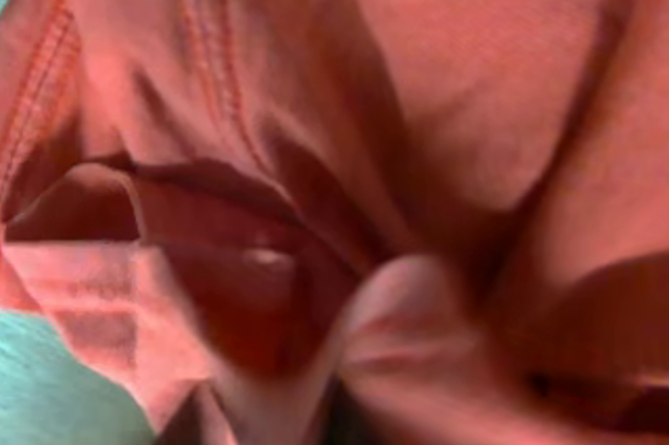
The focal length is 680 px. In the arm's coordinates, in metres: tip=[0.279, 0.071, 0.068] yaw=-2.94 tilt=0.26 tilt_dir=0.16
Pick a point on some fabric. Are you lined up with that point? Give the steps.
Fabric: pixel (444, 126)
Going straight down, the gripper lands at: (333, 245)
Error right in the picture ≈ 0.019 m
Error up in the picture ≈ 0.022 m
Picture right, in the arm's axes = (cos(yaw), sin(yaw)) = (cos(-2.94), sin(-2.94)) = (-0.980, -0.200)
Picture up, in the arm's axes = (-sin(yaw), cos(yaw)) = (0.200, -0.980)
Move = error right × picture right + error up × picture up = 0.019 × (-0.980, -0.200) + 0.022 × (0.200, -0.980) = (-0.014, -0.025) m
Target = tip + move = (0.279, 0.071) + (-0.014, -0.025) = (0.265, 0.046) m
Distance to move = √((-0.014)² + (-0.025)²) = 0.029 m
Lined up (within 0.02 m)? 0.029 ≥ 0.02, so no
